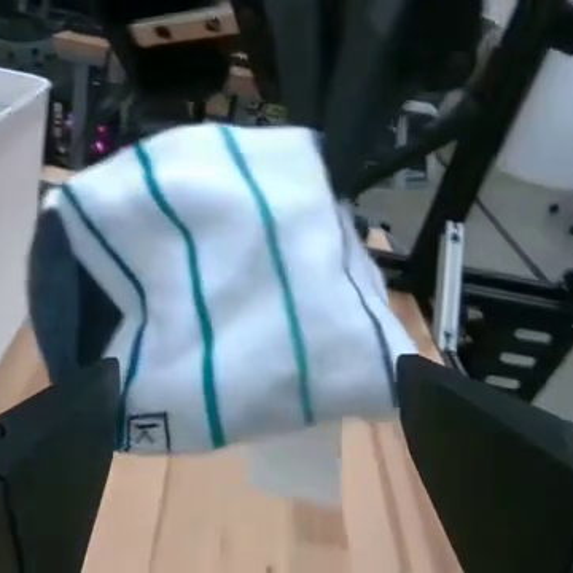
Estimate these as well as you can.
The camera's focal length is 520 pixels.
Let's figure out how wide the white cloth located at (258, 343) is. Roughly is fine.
Close to 60 mm.
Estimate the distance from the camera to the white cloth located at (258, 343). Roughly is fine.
It's about 117 mm away.
